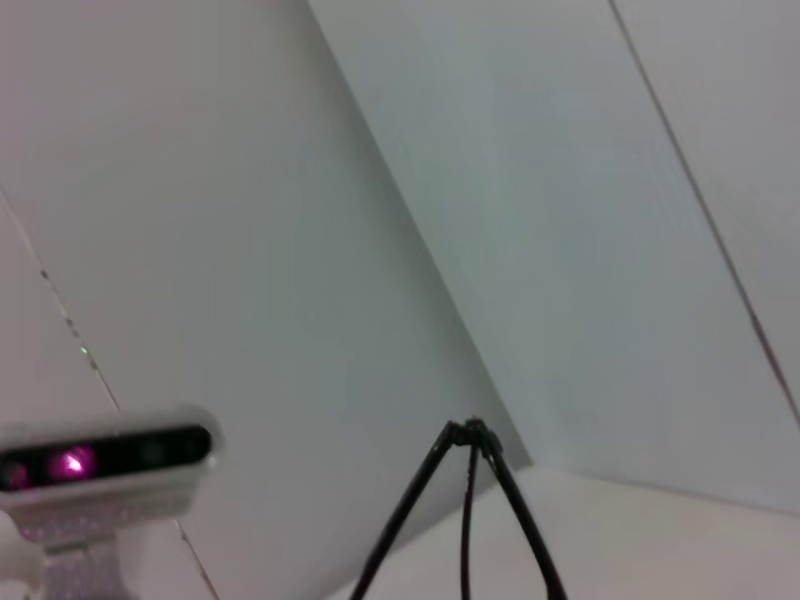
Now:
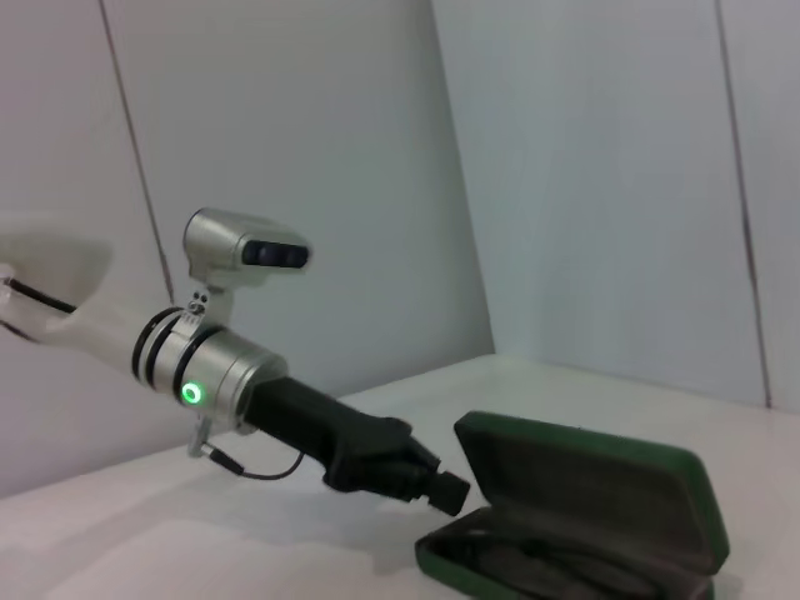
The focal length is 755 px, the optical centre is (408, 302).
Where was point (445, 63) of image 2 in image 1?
[404, 182]
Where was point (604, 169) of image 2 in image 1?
[594, 278]
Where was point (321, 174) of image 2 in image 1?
[306, 332]
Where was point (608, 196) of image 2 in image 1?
[607, 306]
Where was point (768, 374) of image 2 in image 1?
out of view
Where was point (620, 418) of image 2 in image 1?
[689, 562]
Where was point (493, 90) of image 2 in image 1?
[458, 205]
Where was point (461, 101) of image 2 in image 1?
[431, 217]
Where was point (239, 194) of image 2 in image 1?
[224, 381]
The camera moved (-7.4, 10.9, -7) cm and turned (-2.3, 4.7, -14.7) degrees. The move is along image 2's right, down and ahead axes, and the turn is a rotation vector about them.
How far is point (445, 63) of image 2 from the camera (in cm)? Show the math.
In image 1: (404, 182)
Lens distortion: small
Without the rotation = (404, 182) rotated by (2.3, -4.7, 14.7) degrees = (377, 146)
Parallax in y = 146 − 63 = 83 px
Pixels from centre = 146 − 302 = -156 px
Depth = (focal length × move down − pixels from centre × move ahead) ÷ parallax = (755 × 10.9 − (-156) × (-7)) ÷ 83 = (8229.5 − 1092) ÷ 83 = 7137.5 ÷ 83 = 86.0 cm
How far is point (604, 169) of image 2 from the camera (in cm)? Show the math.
In image 1: (594, 278)
Lens distortion: small
Without the rotation = (594, 278) rotated by (2.3, -4.7, 14.7) degrees = (534, 288)
Parallax in y = 288 − 169 = 119 px
Pixels from centre = 288 − 302 = -14 px
Depth = (focal length × move down − pixels from centre × move ahead) ÷ parallax = (755 × 10.9 − (-14) × (-7)) ÷ 119 = (8229.5 − 98) ÷ 119 = 8131.5 ÷ 119 = 68.3 cm
